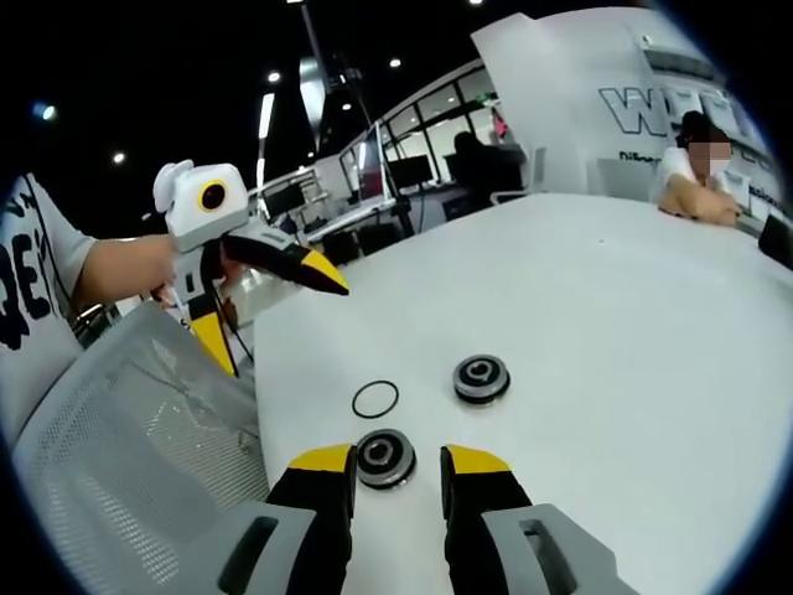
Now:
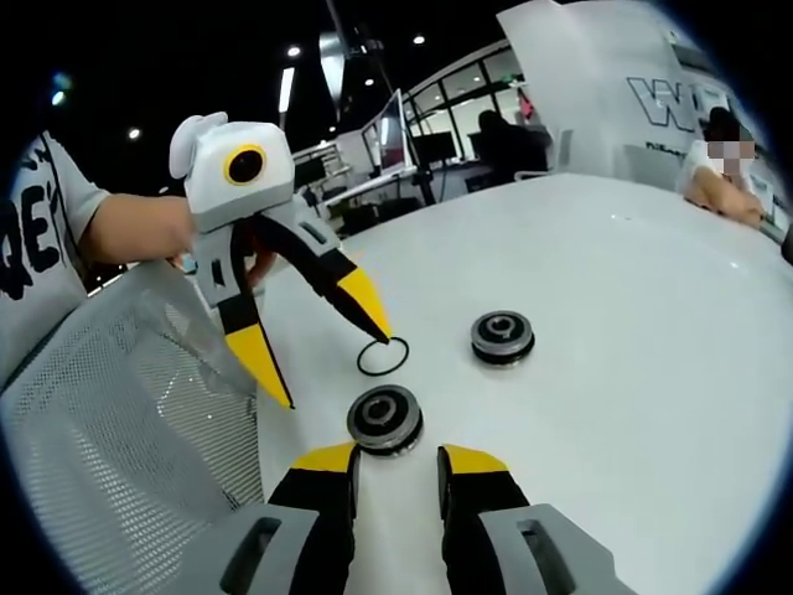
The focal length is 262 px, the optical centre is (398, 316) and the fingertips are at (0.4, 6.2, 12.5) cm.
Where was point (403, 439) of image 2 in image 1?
[401, 474]
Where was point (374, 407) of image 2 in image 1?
[374, 449]
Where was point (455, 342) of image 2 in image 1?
[439, 384]
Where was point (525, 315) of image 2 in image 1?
[501, 357]
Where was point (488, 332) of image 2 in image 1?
[468, 377]
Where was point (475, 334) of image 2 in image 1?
[456, 378]
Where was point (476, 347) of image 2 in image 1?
[458, 391]
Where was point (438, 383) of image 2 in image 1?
[426, 423]
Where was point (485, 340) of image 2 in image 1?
[465, 384]
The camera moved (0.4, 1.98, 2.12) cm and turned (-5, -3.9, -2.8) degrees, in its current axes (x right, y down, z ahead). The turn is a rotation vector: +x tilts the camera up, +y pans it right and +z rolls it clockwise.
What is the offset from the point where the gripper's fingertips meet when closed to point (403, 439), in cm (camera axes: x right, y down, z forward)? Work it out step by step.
In image 1: (401, 474)
Lens distortion: too large to triangulate
Depth: about 12.2 cm
Right of the camera: about 0.2 cm
Down from the camera: about 6.2 cm
Offset = (right, down, depth) - fingertips = (0.2, 6.2, 12.2) - (0.4, 6.2, 12.5) = (-0.2, 0.0, -0.3) cm
Between the fingers? yes
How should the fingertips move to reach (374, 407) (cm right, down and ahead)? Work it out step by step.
In image 1: (374, 449)
Lens distortion: too large to triangulate
Depth: about 13.7 cm
Right of the camera: about -1.3 cm
Down from the camera: about 5.0 cm
Offset = (right, down, depth) - fingertips = (-1.3, 5.0, 13.7) - (0.4, 6.2, 12.5) = (-1.7, -1.2, 1.2) cm
Between the fingers? maybe
